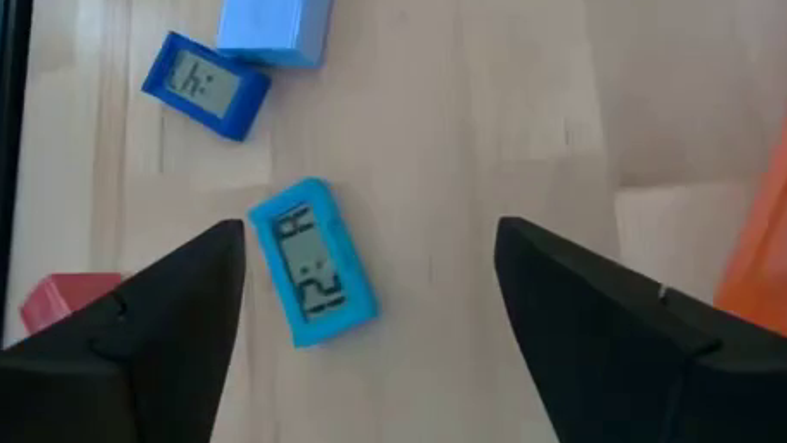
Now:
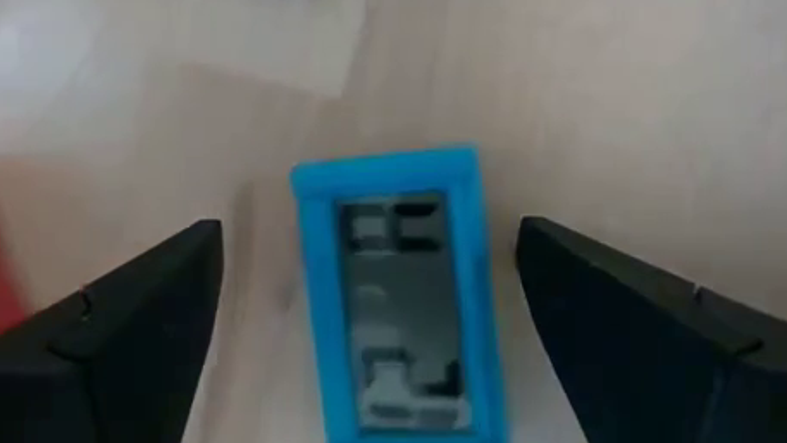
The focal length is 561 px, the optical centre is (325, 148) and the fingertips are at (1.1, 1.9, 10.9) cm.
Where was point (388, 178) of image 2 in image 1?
[286, 202]
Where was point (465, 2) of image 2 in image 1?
[310, 128]
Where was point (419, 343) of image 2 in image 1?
[318, 272]
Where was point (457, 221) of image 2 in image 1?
[317, 211]
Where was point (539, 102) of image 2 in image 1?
[347, 156]
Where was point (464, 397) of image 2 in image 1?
[342, 289]
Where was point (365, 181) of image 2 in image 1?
[278, 207]
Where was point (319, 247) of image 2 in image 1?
[268, 242]
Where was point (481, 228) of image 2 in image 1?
[327, 211]
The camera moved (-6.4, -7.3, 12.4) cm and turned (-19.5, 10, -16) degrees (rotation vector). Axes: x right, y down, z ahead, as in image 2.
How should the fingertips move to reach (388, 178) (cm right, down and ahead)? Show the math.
In image 1: (286, 202)
Lens distortion: small
With the camera's turn undone = (286, 202) rotated by (19.5, -10, 16) degrees = (196, -19)
Disparity in y = -19 - 178 = -197 px
Pixels from centre = -19 - 148 = -167 px
Depth = (focal length × move down - pixels from centre × move ahead) / disparity = (561 × (-7.3) - (-167) × 12.4) / (-197) = (-4095.3 - (-2070.8)) / (-197) = -2024.5 / (-197) = 10.3 cm
Right of the camera = (x - centre x) × depth / focal length = (388 - 325) × 10.3 / 561 = 1.2 cm
Down from the camera = (y - centre y) × depth / focal length = (178 - 148) × 10.3 / 561 = 0.6 cm
Offset = (right, down, depth) - fingertips = (1.2, 0.6, 10.3) - (1.1, 1.9, 10.9) = (0.1, -1.3, -0.6) cm
Between the fingers? maybe
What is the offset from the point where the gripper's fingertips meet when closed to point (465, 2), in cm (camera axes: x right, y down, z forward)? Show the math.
In image 1: (310, 128)
Lens distortion: small
With the camera's turn undone = (310, 128) rotated by (19.5, -10, 16) degrees = (241, -92)
Disparity in x = 241 - 465 = -224 px
Pixels from centre = 241 - 325 = -84 px
Depth = (focal length × move right - pixels from centre × move ahead) / disparity = (561 × (-6.4) - (-84) × 12.4) / (-224) = (-3590.4 - (-1041.6)) / (-224) = -2548.8 / (-224) = 11.4 cm
Right of the camera = (x - centre x) × depth / focal length = (465 - 325) × 11.4 / 561 = 2.8 cm
Down from the camera = (y - centre y) × depth / focal length = (2 - 148) × 11.4 / 561 = -3.0 cm
Offset = (right, down, depth) - fingertips = (2.8, -3.0, 11.4) - (1.1, 1.9, 10.9) = (1.7, -4.9, 0.5) cm
Between the fingers? no
